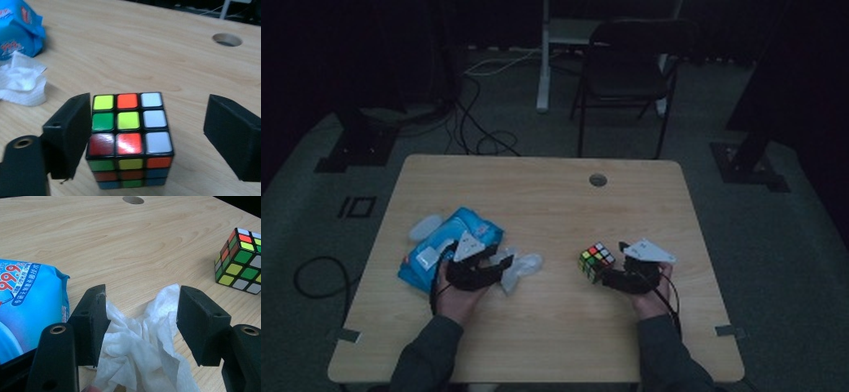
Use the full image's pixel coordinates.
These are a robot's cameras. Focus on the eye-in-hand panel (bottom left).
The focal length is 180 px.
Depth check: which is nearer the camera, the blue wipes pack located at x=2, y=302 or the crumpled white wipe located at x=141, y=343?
blue wipes pack
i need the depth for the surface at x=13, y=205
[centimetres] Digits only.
31.1
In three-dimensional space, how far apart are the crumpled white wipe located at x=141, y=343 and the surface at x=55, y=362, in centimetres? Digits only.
9.3
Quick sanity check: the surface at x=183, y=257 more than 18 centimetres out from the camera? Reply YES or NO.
YES.
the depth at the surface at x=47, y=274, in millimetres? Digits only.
125
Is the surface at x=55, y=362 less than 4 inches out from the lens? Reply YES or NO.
YES.
